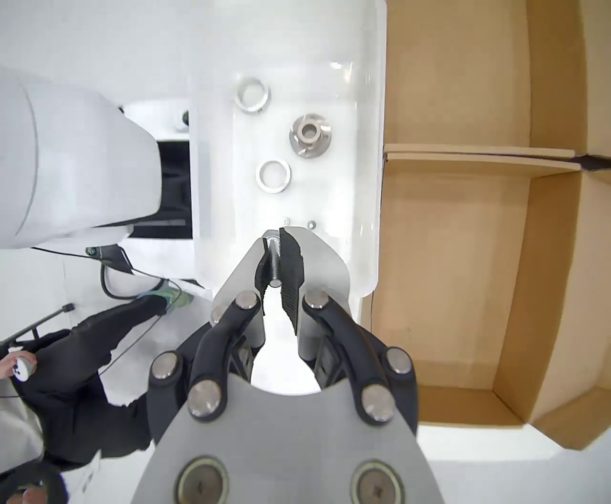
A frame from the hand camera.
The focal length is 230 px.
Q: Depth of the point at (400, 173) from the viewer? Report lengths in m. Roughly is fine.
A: Close to 0.29 m.
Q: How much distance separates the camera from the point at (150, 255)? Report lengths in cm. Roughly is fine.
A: The depth is 76 cm.
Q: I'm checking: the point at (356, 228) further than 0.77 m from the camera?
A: No.
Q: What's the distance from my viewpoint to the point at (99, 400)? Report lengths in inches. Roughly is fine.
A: The depth is 32 in.
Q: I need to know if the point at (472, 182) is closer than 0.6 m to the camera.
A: Yes.
